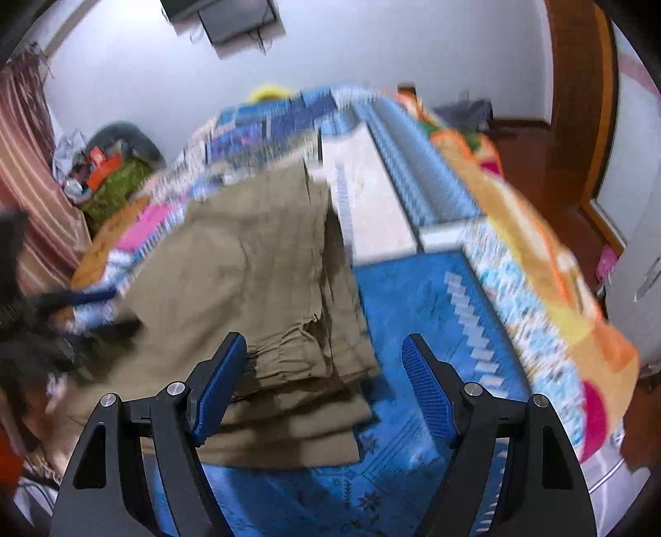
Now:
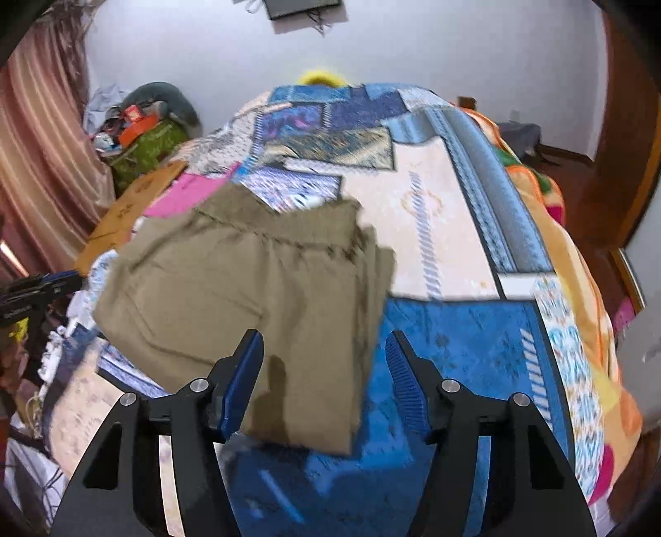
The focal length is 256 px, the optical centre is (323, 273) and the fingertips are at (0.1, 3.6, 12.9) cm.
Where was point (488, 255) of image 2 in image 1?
[407, 217]
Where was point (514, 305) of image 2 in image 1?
[437, 257]
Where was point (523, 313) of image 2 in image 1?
[448, 261]
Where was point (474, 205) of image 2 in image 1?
[395, 177]
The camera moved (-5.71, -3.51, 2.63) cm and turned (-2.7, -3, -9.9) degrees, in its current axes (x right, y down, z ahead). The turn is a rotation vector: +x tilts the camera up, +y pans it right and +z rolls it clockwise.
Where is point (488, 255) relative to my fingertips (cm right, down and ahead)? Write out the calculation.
Match in image 1: (407, 217)
Lens distortion: too large to triangulate
Estimated depth ≈ 22.4 cm
Right of the camera ≈ 17.0 cm
Down from the camera ≈ -1.9 cm
From the fingertips = (right, down, depth) − fingertips = (17.0, -1.9, 22.4) − (0.1, 3.6, 12.9) = (16.9, -5.5, 9.5) cm
Would the fingertips close on that exact spot? no
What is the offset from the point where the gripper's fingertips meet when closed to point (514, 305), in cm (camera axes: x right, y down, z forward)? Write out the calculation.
Match in image 1: (437, 257)
Lens distortion: too large to triangulate
Estimated depth ≈ 18.0 cm
Right of the camera ≈ 17.0 cm
Down from the camera ≈ 2.9 cm
From the fingertips = (right, down, depth) − fingertips = (17.0, 2.9, 18.0) − (0.1, 3.6, 12.9) = (16.9, -0.7, 5.1) cm
Would the fingertips close on that exact spot? no
